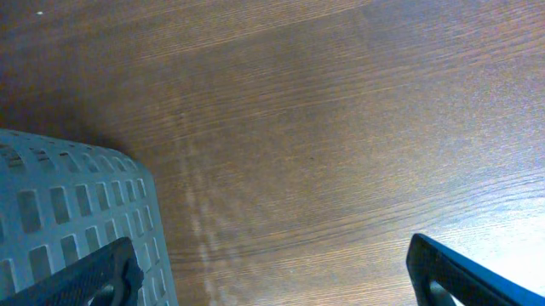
The Euclidean distance from the gripper fingertips to the grey perforated plastic basket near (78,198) is 19.2 cm.
